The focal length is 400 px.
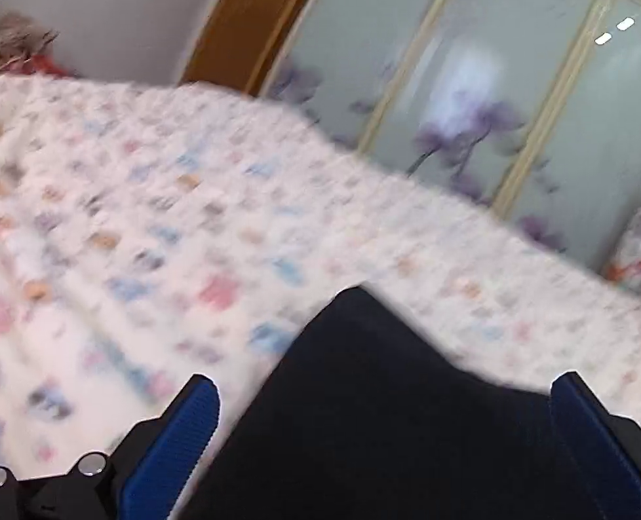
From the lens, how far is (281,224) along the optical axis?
1.653ft

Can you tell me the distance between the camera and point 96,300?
0.780ft

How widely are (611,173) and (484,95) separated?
87.1cm

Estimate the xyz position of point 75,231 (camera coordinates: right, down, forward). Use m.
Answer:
(-0.221, -0.026, 0.312)

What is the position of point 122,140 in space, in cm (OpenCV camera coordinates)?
(-29.0, -16.8, 51.3)

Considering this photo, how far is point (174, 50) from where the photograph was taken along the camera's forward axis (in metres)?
2.857

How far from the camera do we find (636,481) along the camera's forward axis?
51mm

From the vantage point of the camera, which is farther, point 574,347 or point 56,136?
point 574,347

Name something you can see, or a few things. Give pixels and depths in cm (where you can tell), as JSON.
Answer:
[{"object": "bed", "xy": [59, 231], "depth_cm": 30.0}, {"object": "pants", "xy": [387, 494]}]

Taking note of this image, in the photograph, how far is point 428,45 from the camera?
199.0 centimetres

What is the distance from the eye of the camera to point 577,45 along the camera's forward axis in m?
1.715

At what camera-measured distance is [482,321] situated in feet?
1.592

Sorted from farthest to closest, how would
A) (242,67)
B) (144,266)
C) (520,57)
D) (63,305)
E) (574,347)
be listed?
(242,67), (520,57), (574,347), (144,266), (63,305)

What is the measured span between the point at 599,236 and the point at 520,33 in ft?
4.194

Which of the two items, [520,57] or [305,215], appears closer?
[305,215]

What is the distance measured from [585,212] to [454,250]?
1.658m

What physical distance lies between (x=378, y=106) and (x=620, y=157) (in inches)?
57.31

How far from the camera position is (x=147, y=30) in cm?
243.0
